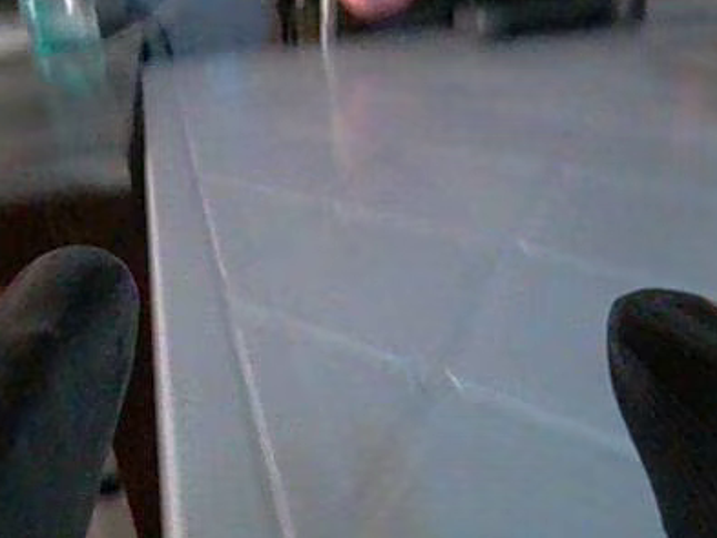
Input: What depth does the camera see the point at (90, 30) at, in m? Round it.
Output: It's roughly 0.68 meters from the lens.
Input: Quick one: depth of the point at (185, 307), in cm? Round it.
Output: Around 32 centimeters.
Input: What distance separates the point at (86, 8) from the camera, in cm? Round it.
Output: Depth: 67 centimeters.
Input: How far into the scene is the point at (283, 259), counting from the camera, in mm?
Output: 351 millimeters.
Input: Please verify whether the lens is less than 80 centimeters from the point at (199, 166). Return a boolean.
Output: true
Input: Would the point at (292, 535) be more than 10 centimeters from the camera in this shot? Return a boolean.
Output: true
